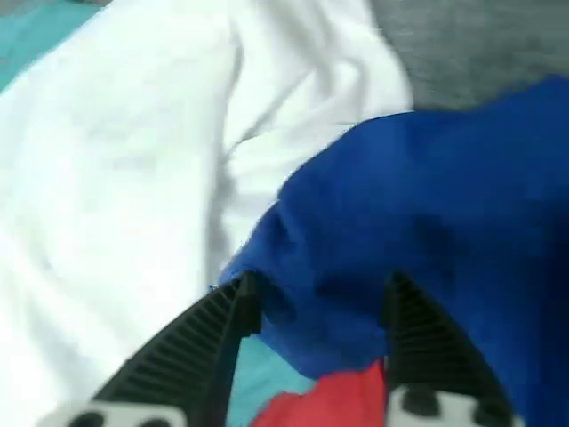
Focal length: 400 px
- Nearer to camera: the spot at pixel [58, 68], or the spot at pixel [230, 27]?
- The spot at pixel [230, 27].
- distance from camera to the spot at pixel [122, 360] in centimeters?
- 20 centimeters.
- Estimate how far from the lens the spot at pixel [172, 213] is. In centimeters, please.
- 19 centimeters.
